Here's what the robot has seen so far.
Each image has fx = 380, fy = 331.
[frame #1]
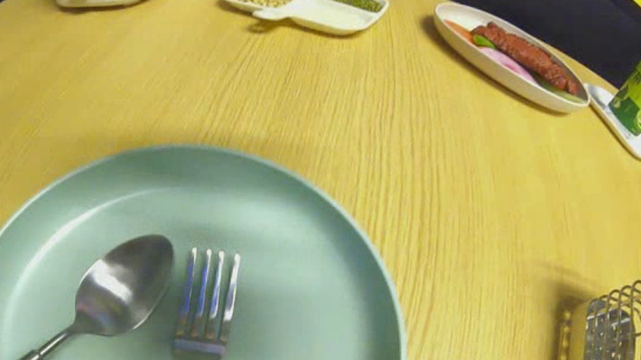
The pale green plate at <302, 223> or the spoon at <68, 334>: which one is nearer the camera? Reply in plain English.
The spoon, it seems.
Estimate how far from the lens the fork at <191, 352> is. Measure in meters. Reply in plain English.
It's about 0.141 m away.
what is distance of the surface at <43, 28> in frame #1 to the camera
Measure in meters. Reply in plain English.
Maybe 0.323 m.
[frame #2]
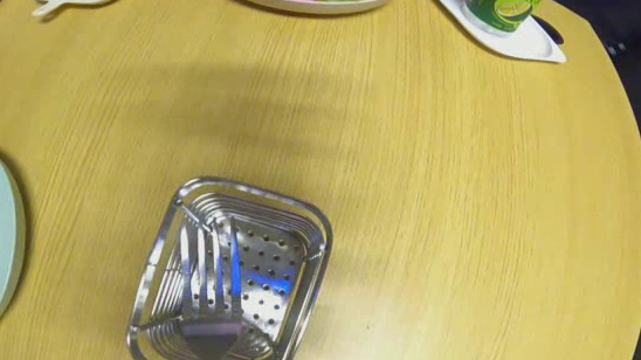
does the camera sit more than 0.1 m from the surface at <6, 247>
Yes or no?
yes
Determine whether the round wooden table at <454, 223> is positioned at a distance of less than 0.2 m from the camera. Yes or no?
no
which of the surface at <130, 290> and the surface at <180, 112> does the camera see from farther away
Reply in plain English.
The surface at <180, 112>.
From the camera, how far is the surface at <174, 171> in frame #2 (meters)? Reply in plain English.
0.262 m from the camera.
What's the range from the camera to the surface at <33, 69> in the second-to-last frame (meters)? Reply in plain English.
0.264 m from the camera.
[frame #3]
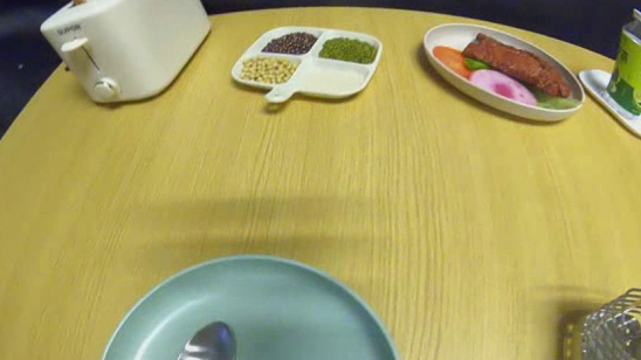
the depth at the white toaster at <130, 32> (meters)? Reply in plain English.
0.364 m, roughly.
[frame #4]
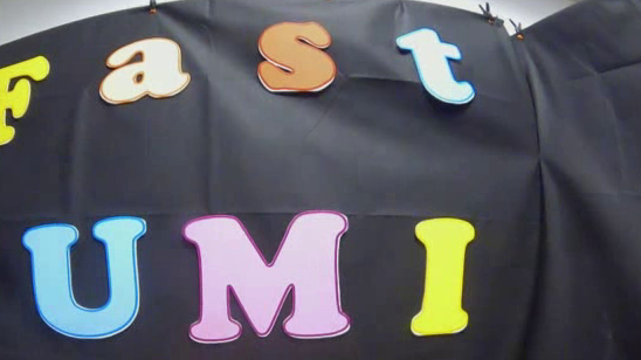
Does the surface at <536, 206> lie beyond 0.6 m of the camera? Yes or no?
yes
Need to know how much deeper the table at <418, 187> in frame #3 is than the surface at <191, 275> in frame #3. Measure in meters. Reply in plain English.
It's 0.072 m deeper.
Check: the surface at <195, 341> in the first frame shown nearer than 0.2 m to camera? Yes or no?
yes
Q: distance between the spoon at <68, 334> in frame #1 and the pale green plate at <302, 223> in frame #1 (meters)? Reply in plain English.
Best guess: 0.129 m.
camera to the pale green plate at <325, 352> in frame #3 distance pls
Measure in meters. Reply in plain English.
Close to 0.217 m.
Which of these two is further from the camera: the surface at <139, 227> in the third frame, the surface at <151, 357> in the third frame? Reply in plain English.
The surface at <139, 227> in the third frame, it's more distant.
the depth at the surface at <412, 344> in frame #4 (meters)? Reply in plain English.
Close to 0.814 m.
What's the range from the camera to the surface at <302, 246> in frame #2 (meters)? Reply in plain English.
It's roughly 0.241 m from the lens.
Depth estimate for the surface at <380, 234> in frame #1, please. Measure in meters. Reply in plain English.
About 0.206 m.
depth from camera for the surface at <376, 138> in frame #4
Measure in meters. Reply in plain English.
Estimated at 0.937 m.
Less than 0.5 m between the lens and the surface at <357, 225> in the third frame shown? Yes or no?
yes
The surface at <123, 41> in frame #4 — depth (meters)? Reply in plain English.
Roughly 0.934 m.
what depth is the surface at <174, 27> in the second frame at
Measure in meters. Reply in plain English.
Its depth is about 0.321 m.
